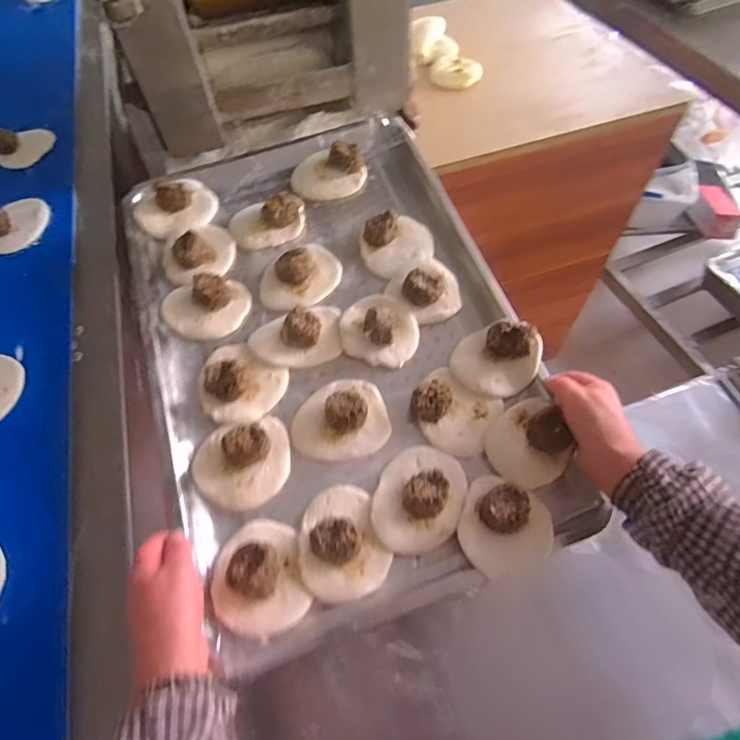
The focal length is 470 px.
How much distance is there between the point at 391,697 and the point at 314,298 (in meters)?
0.409

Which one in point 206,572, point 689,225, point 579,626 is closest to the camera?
point 206,572

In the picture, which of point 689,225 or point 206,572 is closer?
point 206,572

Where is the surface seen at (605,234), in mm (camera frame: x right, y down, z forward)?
(522, -300, 1042)

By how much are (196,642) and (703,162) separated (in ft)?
6.146

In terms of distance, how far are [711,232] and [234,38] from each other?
1351mm

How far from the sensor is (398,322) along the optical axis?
0.521 metres

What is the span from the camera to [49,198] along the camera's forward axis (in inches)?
28.14

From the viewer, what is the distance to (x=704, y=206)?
1.359 metres

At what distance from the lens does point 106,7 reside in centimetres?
55.0

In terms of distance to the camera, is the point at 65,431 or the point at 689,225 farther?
the point at 689,225

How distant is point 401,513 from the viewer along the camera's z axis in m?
0.428

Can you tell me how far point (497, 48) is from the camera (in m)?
1.062

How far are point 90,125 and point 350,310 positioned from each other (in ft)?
2.119

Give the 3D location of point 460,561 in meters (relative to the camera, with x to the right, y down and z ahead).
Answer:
(0.078, 0.166, 0.407)

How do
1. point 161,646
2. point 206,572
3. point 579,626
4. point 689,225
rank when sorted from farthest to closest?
point 689,225, point 579,626, point 206,572, point 161,646

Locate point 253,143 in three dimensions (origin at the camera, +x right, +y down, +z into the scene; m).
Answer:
(-0.192, -0.374, 0.775)

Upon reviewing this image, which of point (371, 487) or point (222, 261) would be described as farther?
point (222, 261)

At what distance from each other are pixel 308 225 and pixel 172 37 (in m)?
0.292

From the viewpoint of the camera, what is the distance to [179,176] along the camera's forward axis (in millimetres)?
635

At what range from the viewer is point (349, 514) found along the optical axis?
0.428 meters

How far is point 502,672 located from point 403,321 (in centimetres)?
35.5

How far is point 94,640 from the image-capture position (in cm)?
41.3
